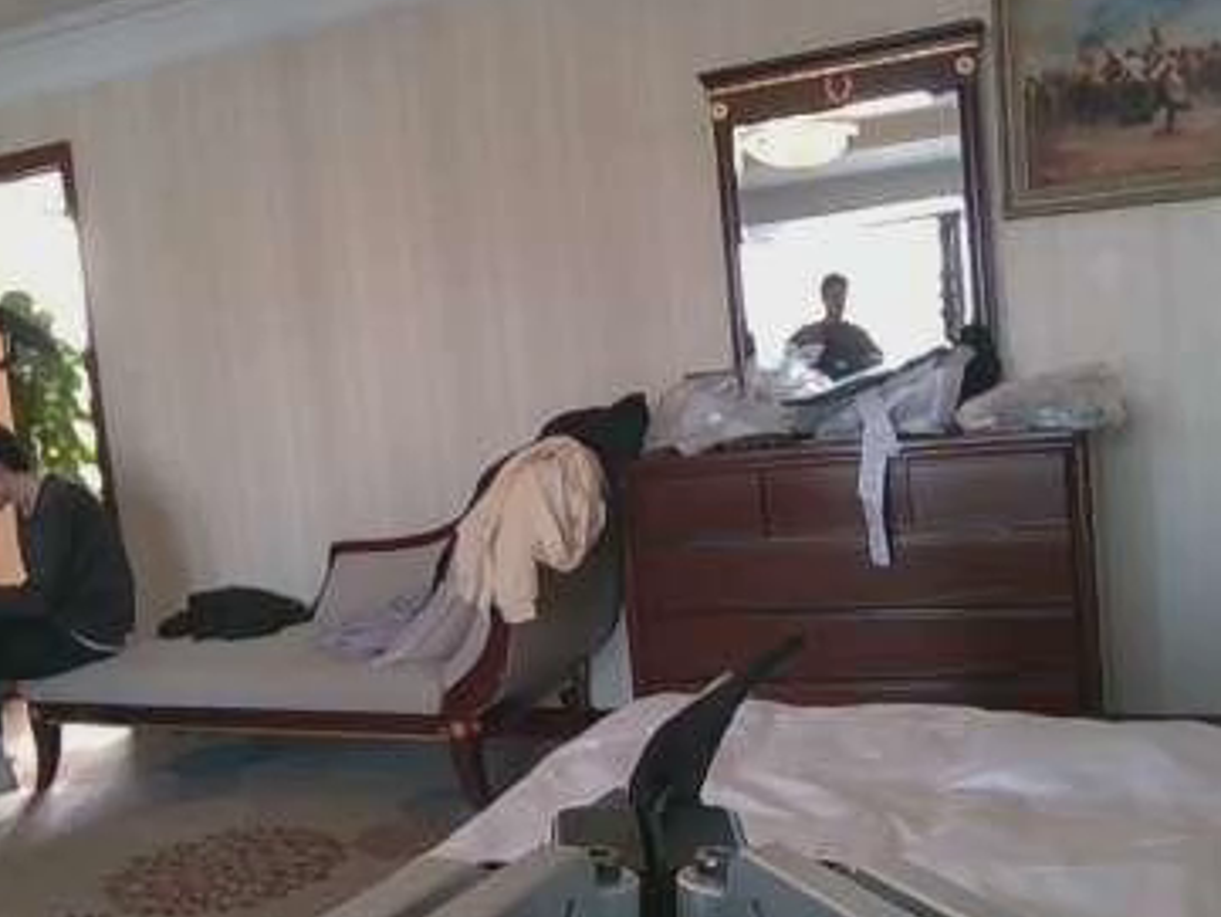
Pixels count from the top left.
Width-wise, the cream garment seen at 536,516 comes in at 0.30 metres.
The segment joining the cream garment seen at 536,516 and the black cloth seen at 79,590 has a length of 1.63 metres.
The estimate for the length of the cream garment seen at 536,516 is 0.49 metres.
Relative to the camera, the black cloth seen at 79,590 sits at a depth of 4.03 metres.
